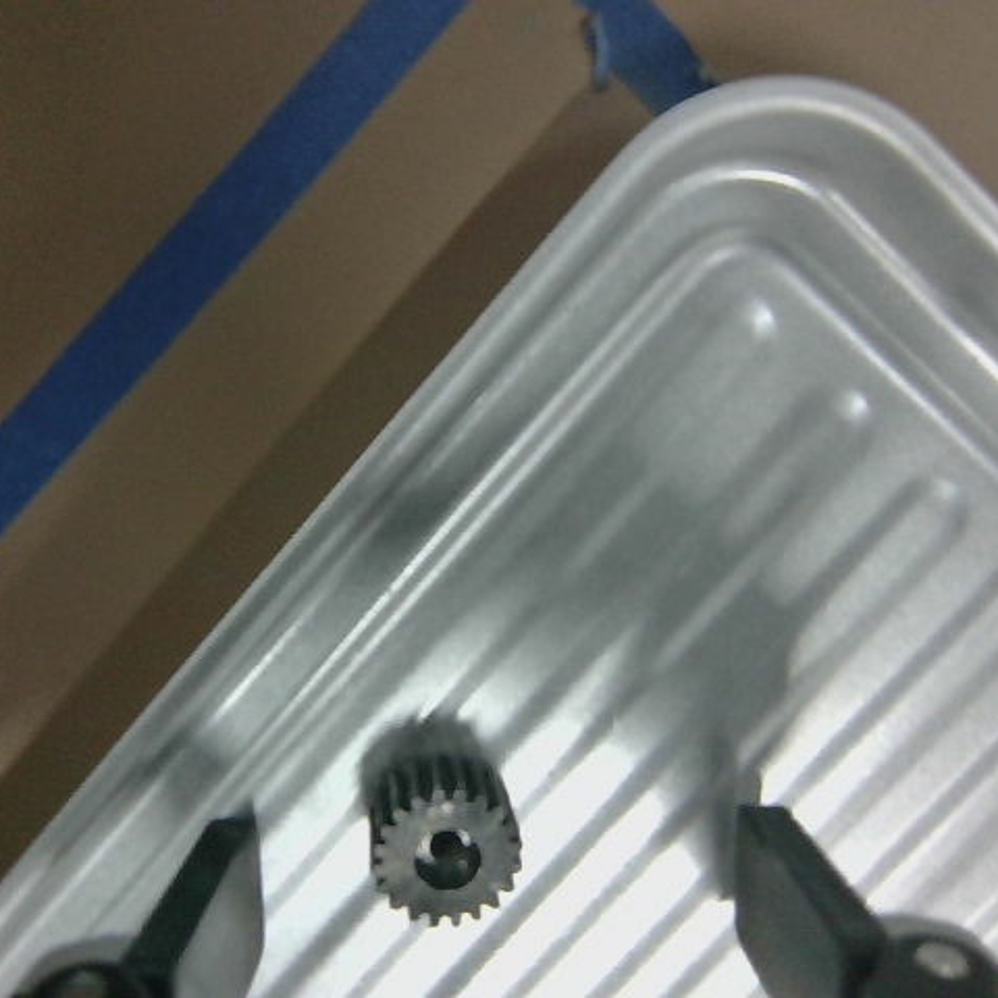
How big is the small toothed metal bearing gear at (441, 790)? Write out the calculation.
Real size: about 2.7 cm
Opposite edges: (437, 721), (450, 918)
Size in pixels = sqrt((450 - 437)^2 + (918 - 721)^2) = 197 px
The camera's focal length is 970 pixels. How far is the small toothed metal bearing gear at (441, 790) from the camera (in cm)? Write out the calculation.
Depth = focal length * real size / size in pixels = 970 * 2.7 / 197 = 13.3 cm
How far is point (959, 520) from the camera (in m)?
0.14
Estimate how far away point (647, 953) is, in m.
0.15
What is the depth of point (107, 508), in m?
0.14
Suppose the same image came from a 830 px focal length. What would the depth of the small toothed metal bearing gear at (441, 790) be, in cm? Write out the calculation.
Depth = focal length * real size / size in pixels = 830 * 2.7 / 197 = 11.4 cm
